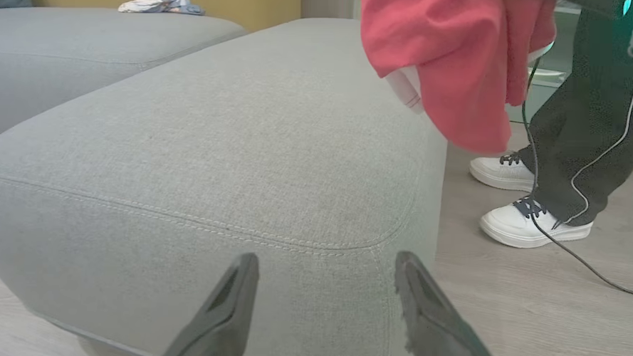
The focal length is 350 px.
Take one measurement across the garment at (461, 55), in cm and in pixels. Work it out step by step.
Physical size ≈ 10.9 cm
Edge pixels: (362, 20), (525, 79)
Size in the image = √((525 - 362)² + (79 - 20)²) = 173 px
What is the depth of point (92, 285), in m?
0.369
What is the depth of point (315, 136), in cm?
38.5
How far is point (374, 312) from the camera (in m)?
0.314
